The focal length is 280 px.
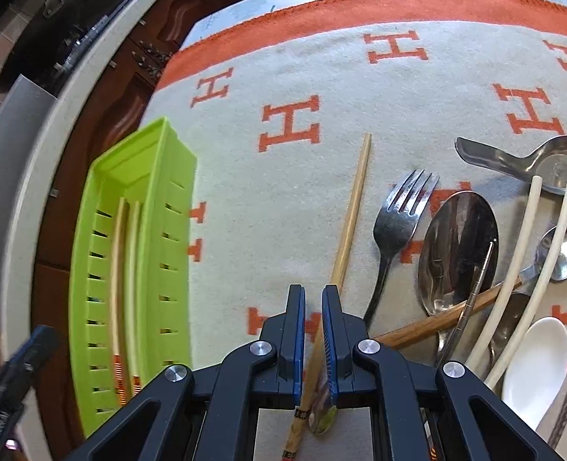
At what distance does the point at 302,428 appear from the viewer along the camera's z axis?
0.12 metres

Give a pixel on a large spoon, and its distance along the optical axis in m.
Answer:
(457, 242), 0.103 m

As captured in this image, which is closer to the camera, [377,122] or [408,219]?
[408,219]

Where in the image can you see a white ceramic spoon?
[535,367]

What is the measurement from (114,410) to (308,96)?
0.32 meters

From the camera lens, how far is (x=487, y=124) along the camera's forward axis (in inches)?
4.94

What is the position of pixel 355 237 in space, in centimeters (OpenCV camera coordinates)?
(3.9, 0.4, 14.4)

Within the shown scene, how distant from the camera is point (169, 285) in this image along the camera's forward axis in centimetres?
16.5

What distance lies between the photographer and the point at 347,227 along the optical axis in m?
0.15

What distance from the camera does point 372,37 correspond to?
7.08 inches

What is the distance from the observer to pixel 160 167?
169 mm

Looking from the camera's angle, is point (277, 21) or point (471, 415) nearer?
point (471, 415)

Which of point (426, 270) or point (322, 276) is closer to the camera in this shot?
point (426, 270)

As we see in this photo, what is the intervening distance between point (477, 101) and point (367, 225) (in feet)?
0.38

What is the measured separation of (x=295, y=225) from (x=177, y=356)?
0.375 feet

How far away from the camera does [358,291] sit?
136 millimetres

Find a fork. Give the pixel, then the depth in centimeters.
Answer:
(394, 224), 13.0 centimeters

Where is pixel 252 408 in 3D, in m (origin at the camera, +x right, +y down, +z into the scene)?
(-0.010, 0.048, 0.063)

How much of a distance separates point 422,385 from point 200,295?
0.15 meters

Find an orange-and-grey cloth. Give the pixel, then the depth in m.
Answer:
(299, 67), 0.199 m

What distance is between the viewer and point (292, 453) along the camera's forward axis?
0.12 m

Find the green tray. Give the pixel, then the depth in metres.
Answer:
(173,188), 0.182 metres

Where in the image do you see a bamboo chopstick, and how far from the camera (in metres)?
(355,206), 0.148 metres
